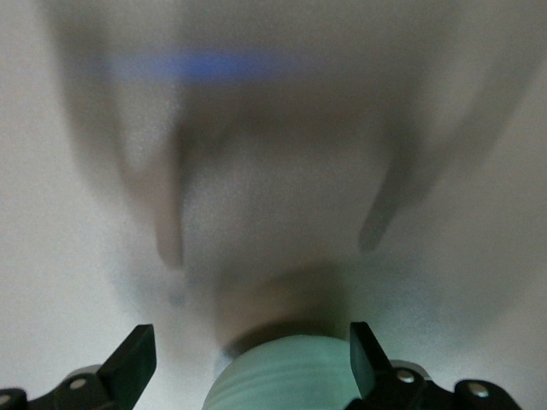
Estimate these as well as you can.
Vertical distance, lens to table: 112mm
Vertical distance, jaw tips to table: 22mm
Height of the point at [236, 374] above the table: 28mm
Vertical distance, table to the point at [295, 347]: 19mm
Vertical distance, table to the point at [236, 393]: 39mm
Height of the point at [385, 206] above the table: 0mm
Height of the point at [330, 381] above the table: 42mm
